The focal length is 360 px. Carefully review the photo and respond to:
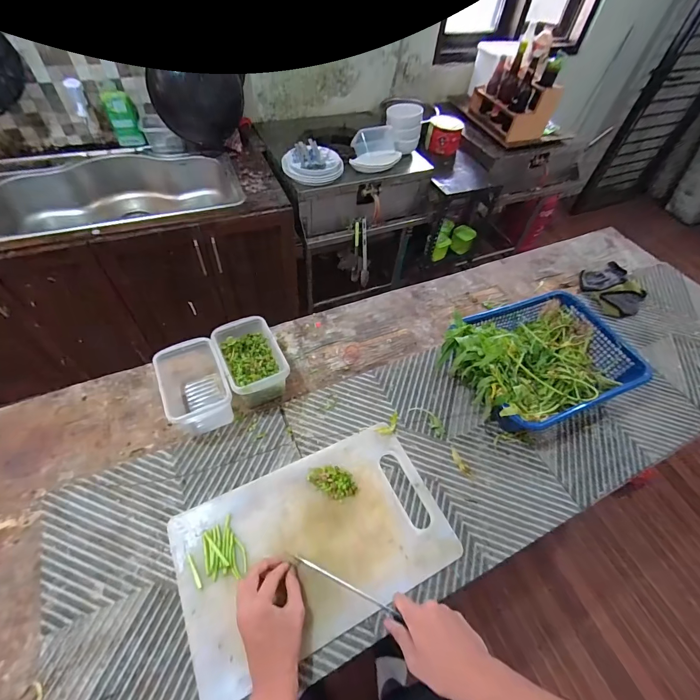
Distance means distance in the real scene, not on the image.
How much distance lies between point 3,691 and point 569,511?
0.84 meters

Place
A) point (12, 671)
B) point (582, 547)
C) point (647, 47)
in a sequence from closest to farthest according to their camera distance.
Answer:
1. point (12, 671)
2. point (582, 547)
3. point (647, 47)

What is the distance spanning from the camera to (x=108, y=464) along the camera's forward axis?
61.2cm

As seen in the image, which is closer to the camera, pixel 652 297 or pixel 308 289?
pixel 652 297

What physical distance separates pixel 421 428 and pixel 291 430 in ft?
0.81

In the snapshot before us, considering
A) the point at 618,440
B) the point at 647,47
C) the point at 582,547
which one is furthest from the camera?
the point at 647,47

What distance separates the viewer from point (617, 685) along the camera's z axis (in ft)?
4.06

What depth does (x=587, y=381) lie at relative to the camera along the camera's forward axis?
70.5 centimetres

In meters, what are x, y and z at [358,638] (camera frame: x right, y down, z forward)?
(0.011, 0.397, 0.494)

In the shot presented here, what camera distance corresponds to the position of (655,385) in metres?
0.79

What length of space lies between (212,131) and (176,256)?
1.656 feet

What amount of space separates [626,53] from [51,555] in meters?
3.00

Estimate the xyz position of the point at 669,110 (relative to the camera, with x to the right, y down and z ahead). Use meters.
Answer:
(1.686, -1.261, 1.892)

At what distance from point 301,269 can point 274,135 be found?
0.62m

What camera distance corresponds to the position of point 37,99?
1.27 metres

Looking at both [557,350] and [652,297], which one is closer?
[557,350]

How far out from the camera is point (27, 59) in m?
1.18

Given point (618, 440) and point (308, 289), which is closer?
point (618, 440)

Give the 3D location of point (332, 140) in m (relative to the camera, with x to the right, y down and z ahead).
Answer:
(-0.075, -0.912, 1.563)

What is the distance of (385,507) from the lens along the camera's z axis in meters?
0.59

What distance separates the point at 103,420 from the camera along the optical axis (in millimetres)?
662

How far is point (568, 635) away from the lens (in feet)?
4.29

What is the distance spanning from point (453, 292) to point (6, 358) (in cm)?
158.2
